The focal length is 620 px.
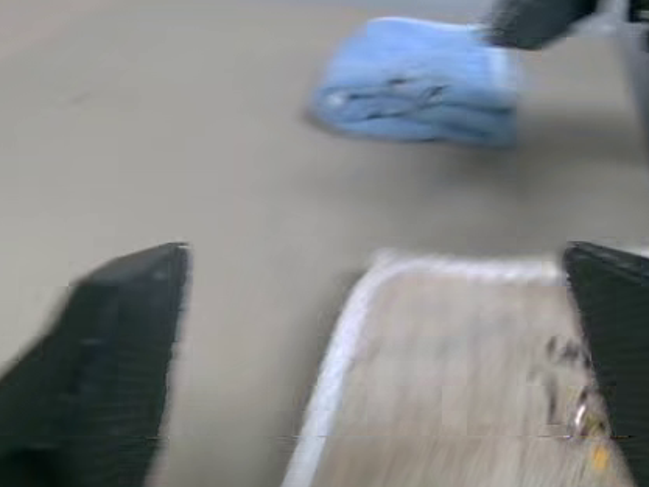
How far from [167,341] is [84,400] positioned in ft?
0.091

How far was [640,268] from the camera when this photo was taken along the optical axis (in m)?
0.085

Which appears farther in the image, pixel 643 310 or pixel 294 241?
pixel 294 241

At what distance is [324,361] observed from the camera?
27.8 centimetres

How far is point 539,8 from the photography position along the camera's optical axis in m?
0.227

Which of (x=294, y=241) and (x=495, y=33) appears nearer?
(x=495, y=33)

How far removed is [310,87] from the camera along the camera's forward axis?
51.7cm

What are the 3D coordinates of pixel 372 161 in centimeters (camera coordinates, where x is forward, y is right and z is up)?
(42.6, 3.3, 5.8)

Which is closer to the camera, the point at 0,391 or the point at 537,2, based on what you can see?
the point at 0,391

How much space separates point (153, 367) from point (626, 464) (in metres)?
0.066

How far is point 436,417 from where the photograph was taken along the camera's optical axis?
0.260 meters

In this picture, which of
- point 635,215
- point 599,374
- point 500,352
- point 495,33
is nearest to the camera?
point 599,374

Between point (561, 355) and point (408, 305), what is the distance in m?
0.074

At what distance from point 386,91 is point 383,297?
0.199 m

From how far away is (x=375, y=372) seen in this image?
27.8 cm

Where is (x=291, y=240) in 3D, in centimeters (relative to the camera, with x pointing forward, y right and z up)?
(35.6, -1.9, 0.2)

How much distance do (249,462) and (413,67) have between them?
1.051 ft

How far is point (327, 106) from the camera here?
1.515 ft

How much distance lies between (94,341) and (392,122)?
40.5 cm

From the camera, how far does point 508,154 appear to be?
431mm

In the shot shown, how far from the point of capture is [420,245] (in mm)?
351

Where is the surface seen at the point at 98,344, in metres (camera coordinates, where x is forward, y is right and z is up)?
(0.067, -0.025, -0.011)

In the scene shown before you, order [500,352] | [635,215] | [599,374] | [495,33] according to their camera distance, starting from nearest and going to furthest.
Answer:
1. [599,374]
2. [495,33]
3. [500,352]
4. [635,215]
